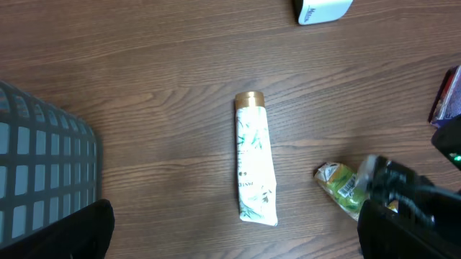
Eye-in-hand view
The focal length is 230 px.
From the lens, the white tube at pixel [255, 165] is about 35.6 cm away.
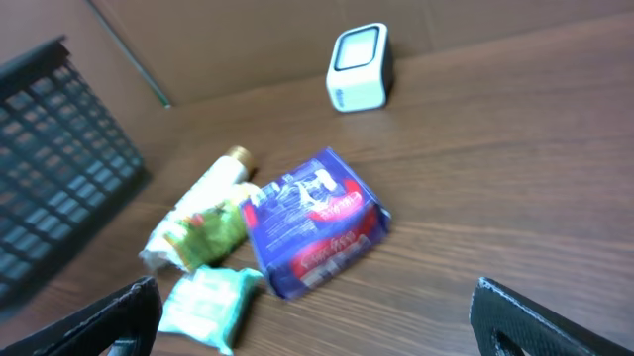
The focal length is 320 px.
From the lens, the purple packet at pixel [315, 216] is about 30.2 cm away.
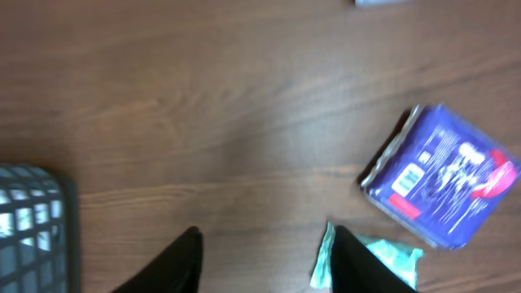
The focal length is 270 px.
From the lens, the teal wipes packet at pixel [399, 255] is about 32.9 cm away.
